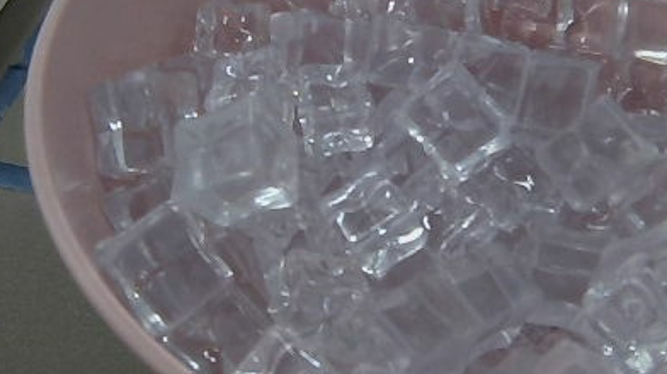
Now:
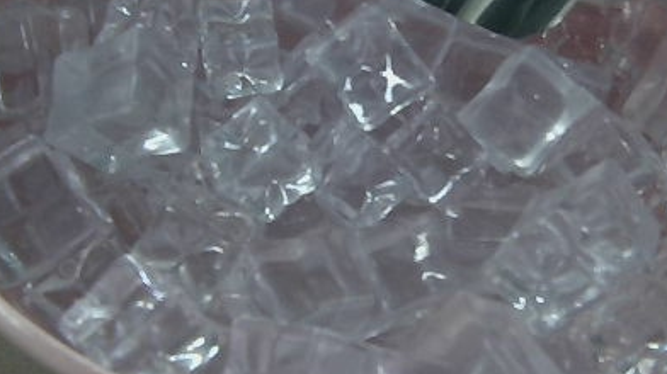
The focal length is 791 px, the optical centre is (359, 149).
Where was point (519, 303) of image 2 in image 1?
[608, 351]
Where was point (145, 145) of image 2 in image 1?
[257, 201]
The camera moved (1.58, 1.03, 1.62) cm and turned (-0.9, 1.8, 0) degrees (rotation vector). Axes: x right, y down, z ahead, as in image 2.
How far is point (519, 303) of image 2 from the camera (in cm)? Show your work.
Same point in image 1: (608, 351)
Lens distortion: small
Without the rotation = (608, 351) rotated by (0.9, -1.8, 0) degrees = (580, 336)
Shift in x = 580 - 519 = 61 px
Pixels from centre = 580 - 359 = 221 px
Depth = (focal length * move right - pixels from centre * move ahead) / shift = (791 * 1.58 - 221 * 1.62) / 61 = (1249.78 - 358.02) / 61 = 891.76 / 61 = 14.6 cm
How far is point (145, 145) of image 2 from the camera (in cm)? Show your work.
Same point in image 1: (257, 201)
Lens distortion: small
Without the rotation = (257, 201) rotated by (0.9, -1.8, 0) degrees = (232, 189)
Shift in x = 232 - 145 = 87 px
Pixels from centre = 232 - 359 = -127 px
Depth = (focal length * move right - pixels from centre * move ahead) / shift = (791 * 1.58 - (-127) * 1.62) / 87 = (1249.78 - (-205.74)) / 87 = 1455.52 / 87 = 16.7 cm
